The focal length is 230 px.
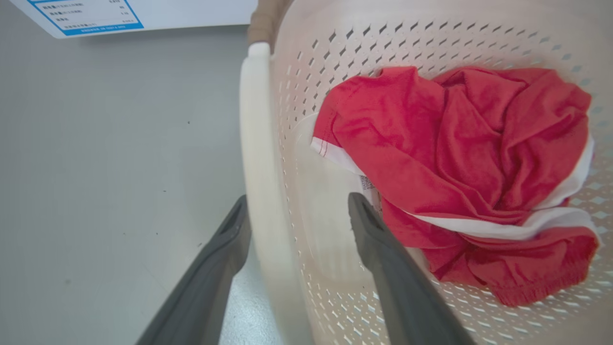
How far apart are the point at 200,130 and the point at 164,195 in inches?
2.92

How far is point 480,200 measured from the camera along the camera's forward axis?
0.19m

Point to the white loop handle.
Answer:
[255, 143]

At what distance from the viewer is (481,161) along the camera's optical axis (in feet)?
0.64

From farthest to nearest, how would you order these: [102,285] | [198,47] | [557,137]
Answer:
1. [198,47]
2. [102,285]
3. [557,137]

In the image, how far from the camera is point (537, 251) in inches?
6.69

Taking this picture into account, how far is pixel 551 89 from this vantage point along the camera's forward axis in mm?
183

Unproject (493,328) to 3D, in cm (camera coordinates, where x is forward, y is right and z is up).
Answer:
(15.7, 13.0, -10.1)

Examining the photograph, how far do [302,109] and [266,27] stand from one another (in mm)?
127

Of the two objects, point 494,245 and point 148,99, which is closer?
point 494,245

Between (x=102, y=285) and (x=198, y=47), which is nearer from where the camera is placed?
(x=102, y=285)

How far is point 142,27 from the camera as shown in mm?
220

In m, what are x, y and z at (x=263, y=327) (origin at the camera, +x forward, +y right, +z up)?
(0.223, -0.040, -0.137)

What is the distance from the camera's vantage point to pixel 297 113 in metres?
0.22

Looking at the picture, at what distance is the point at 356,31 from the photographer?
0.17m

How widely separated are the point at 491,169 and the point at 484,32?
0.11 metres

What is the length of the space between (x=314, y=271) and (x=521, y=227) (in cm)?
16.9

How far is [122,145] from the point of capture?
0.23m
